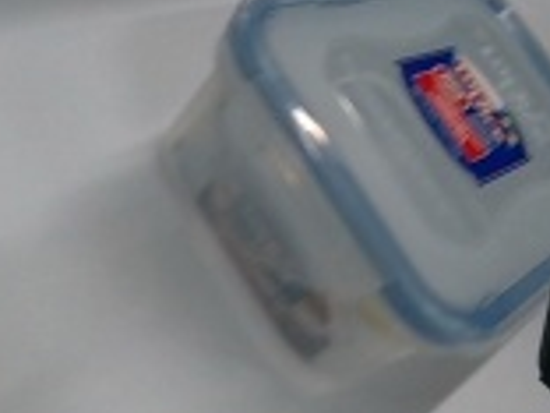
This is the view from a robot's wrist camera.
the box at pixel column 417, row 146 observed depth:
0.18 m
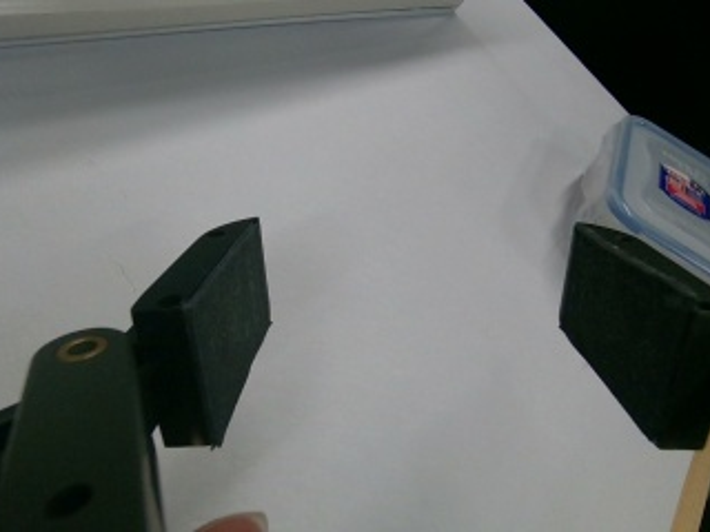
the box at pixel column 680, row 200 observed depth:
0.26 m
